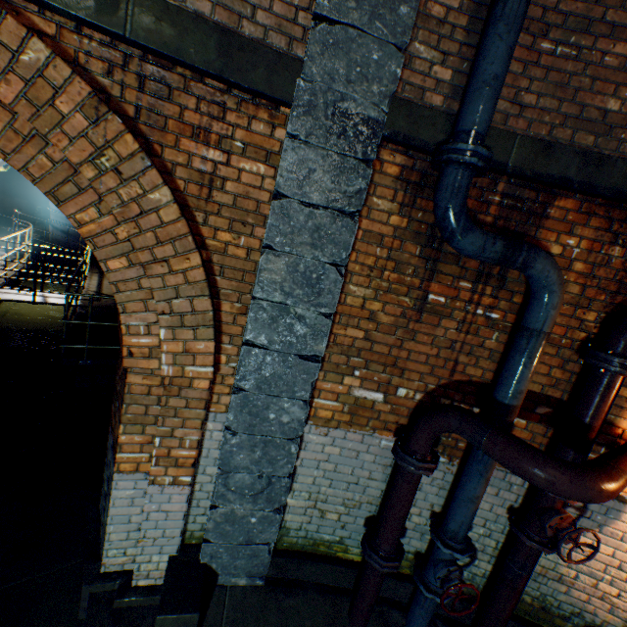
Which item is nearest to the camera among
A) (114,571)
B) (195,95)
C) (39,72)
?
(39,72)

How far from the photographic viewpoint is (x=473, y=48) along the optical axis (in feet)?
7.75

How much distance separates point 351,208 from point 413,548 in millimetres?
3432

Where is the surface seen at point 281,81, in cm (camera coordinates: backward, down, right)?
(-216, -160, -22)

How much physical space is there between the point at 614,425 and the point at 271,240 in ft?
11.0

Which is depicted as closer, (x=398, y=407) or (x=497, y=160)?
(x=497, y=160)

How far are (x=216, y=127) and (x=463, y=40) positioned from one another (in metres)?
1.96

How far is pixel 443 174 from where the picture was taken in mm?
2174

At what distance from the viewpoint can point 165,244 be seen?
220cm

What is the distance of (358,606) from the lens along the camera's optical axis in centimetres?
296

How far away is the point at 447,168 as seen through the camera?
214cm

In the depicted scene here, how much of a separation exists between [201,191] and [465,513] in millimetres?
3436

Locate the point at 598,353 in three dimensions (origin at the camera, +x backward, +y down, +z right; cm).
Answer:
(-241, 31, 219)

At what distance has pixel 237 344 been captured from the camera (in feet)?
8.73

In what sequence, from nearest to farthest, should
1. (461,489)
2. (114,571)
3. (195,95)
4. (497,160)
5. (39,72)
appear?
(39,72) < (195,95) < (497,160) < (461,489) < (114,571)

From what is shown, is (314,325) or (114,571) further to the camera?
(114,571)

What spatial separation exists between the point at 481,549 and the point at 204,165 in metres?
4.34

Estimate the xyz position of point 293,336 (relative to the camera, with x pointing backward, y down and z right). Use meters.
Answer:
(-2.53, 0.19, -0.16)

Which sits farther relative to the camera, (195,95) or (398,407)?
(398,407)

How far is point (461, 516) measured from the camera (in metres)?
2.75

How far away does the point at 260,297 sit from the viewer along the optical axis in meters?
2.41

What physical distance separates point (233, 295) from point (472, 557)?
353 cm

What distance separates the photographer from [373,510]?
320cm
